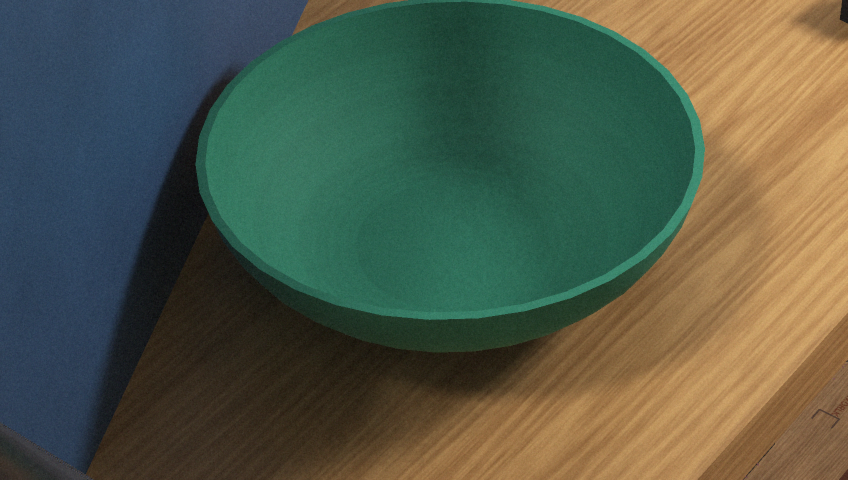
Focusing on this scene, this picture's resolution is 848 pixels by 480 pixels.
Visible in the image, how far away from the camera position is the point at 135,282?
58.8 cm

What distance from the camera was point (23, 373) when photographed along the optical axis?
510mm

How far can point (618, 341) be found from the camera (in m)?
0.60

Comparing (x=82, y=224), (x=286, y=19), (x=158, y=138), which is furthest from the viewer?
(x=286, y=19)

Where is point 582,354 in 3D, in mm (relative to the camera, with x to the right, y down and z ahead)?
(49, 35, 595)

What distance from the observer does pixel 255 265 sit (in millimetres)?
562

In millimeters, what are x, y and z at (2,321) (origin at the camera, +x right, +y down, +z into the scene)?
(-108, 21, 492)

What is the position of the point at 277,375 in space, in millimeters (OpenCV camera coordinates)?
(-45, 42, 593)

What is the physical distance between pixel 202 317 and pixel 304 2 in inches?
6.73

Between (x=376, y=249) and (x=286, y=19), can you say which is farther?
(x=286, y=19)

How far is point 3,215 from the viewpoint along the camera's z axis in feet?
1.59

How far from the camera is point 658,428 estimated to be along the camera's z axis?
1.874 feet

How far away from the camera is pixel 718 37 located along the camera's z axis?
28.15 inches

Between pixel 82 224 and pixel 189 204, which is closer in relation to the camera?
pixel 82 224

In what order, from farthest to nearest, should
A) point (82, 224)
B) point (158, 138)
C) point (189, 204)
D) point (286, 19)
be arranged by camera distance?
point (286, 19)
point (189, 204)
point (158, 138)
point (82, 224)

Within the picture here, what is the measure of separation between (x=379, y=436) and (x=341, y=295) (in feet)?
0.19

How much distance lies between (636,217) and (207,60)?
0.15m

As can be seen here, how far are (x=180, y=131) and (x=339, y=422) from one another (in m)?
0.11

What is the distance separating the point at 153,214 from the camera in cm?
59.6

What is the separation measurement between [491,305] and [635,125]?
0.08 m

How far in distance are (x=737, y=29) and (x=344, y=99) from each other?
0.16 metres

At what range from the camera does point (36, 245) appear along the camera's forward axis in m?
0.51
